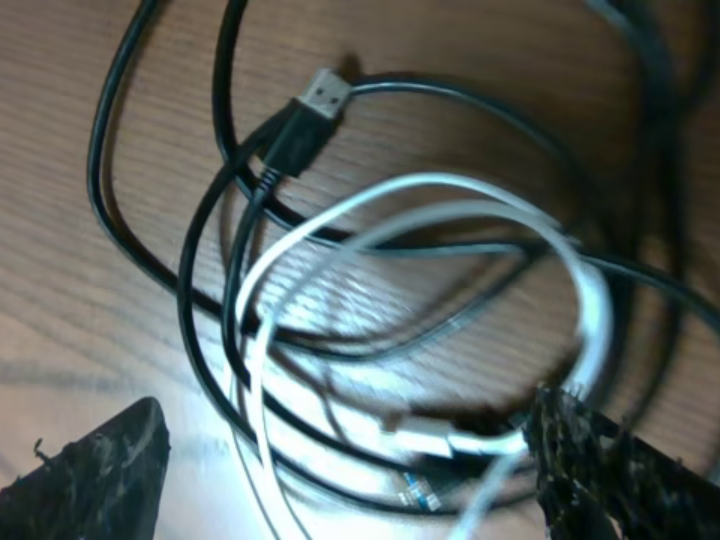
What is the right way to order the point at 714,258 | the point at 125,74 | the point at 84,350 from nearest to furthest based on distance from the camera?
1. the point at 714,258
2. the point at 125,74
3. the point at 84,350

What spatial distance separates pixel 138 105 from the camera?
165 mm

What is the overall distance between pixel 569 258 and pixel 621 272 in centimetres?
1.4

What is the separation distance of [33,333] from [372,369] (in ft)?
0.45

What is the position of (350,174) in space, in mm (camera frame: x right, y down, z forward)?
(-3, -31, 157)

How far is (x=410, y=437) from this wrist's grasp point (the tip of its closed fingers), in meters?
0.08

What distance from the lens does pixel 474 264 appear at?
0.15 m

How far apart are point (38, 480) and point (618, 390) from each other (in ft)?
0.50

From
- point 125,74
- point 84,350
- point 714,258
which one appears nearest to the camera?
point 714,258

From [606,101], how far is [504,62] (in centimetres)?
3.1

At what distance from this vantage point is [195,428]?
183 mm

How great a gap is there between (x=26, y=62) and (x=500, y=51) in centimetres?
16.5

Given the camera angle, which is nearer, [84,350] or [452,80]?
[452,80]

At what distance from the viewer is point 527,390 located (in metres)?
0.16

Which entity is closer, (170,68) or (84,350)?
(170,68)

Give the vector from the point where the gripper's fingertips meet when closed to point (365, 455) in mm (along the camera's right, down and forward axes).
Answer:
(7, 31, 77)

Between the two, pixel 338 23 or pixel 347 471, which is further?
pixel 347 471

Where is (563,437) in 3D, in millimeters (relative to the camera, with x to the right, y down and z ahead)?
(34, 28, 84)

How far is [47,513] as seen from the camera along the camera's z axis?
59 millimetres

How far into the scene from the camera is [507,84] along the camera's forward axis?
0.14m

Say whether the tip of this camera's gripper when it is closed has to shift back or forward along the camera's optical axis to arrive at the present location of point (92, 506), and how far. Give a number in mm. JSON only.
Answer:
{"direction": "back", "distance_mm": 26}

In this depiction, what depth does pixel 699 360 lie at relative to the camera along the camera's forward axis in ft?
0.49

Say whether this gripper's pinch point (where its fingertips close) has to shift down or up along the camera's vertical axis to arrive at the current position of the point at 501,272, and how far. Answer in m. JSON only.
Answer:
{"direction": "up", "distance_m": 0.034}

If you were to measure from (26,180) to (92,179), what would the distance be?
32 mm

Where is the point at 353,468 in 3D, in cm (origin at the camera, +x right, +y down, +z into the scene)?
(-0.3, 7.1, 17.5)

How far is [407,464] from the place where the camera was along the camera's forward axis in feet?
0.56

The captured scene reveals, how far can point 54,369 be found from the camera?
19.1 centimetres
